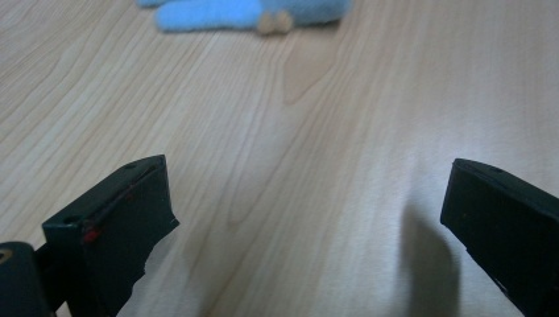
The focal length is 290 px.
### camera to pixel (517, 242) distance pls
Reply in plain English.
Pixel (517, 242) appears at a camera distance of 63 millimetres.

### What distance separates pixel (409, 17) from the camera? Reply in plain English.
Along the camera's viewing axis, pixel (409, 17) is 151 millimetres out.

### Report the depth value at pixel (98, 44). Reply in plain English.
Pixel (98, 44) appears at a camera distance of 159 millimetres.

### How far does pixel (513, 122) lie from the point of view of this shot? Reply in plain English.
Along the camera's viewing axis, pixel (513, 122) is 118 millimetres out.

### I'm wondering how far pixel (513, 122) is from pixel (517, 242). Reply in plain English.
A string stretched from pixel (517, 242) to pixel (513, 122) would measure 78 millimetres.

